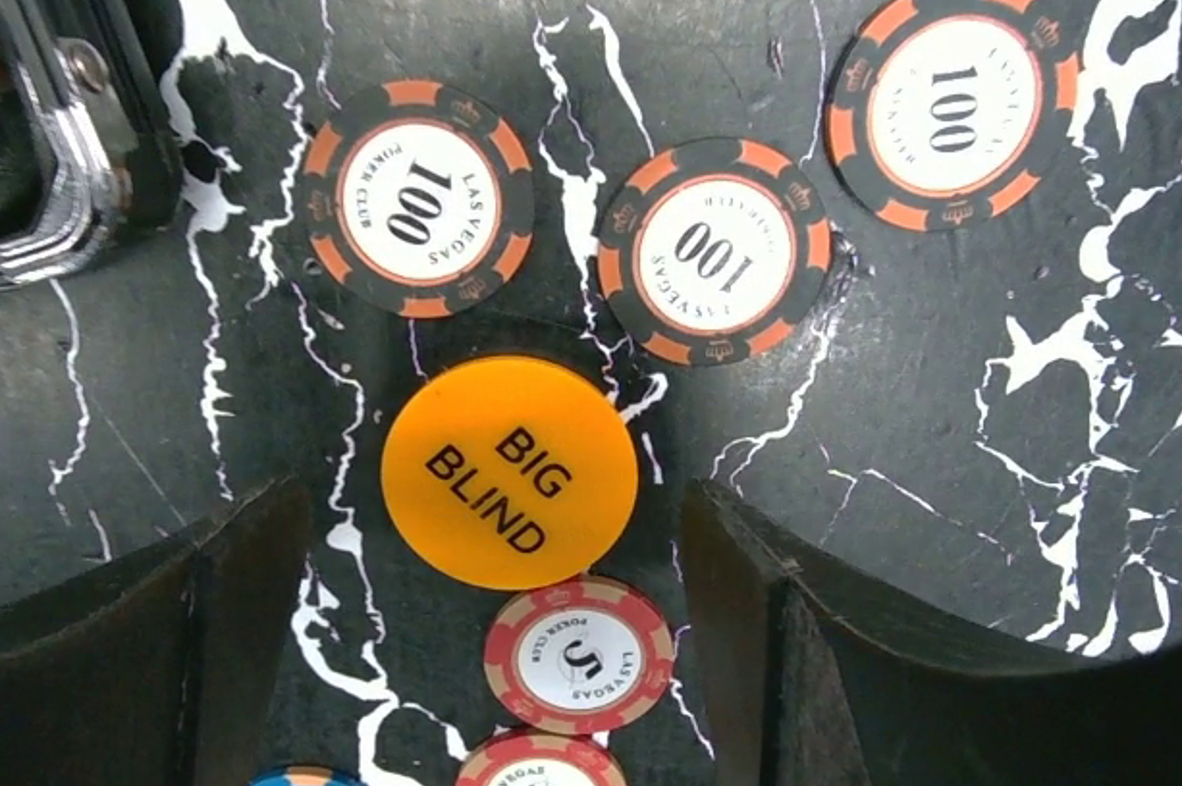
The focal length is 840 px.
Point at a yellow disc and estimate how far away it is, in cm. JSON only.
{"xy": [508, 472], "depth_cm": 15.5}
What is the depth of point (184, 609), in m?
0.095
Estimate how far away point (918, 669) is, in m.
0.061
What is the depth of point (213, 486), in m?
0.165
